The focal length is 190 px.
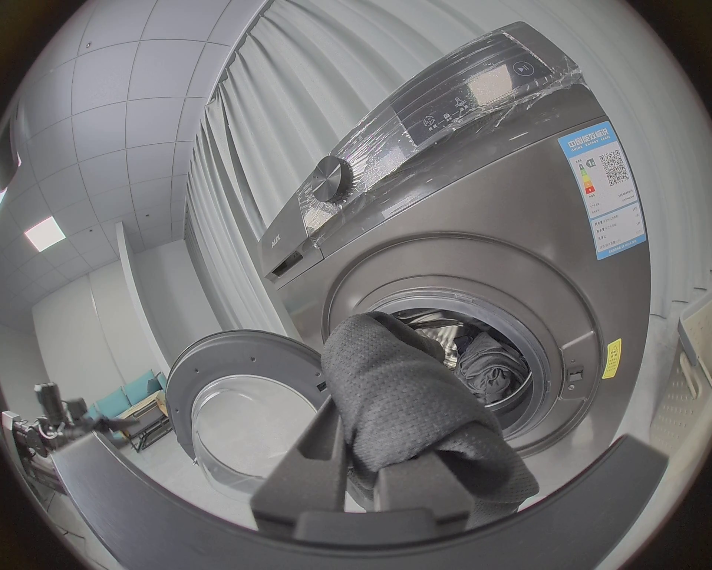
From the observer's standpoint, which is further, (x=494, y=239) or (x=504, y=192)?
(x=494, y=239)

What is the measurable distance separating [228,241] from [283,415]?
161.1 centimetres

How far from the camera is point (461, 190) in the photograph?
15.5 centimetres

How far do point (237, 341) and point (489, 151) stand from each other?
0.452 metres

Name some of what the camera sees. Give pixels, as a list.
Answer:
- cloth (401, 400)

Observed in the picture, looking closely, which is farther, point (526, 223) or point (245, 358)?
point (245, 358)

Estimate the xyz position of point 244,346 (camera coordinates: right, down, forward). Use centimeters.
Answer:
(-21.2, 11.7, 32.4)

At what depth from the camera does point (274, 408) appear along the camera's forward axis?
1.008ft

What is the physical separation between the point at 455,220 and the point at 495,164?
2.52 inches

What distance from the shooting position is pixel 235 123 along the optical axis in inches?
42.90

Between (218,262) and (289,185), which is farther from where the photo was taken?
(218,262)

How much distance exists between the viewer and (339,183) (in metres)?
0.206

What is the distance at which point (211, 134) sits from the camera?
3.997 feet

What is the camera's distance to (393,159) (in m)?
0.172

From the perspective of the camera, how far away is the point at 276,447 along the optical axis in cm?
29.8

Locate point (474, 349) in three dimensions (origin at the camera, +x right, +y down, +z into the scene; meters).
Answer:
(0.301, 0.165, 0.431)

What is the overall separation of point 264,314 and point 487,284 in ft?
5.212

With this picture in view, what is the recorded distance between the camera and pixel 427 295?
223 mm
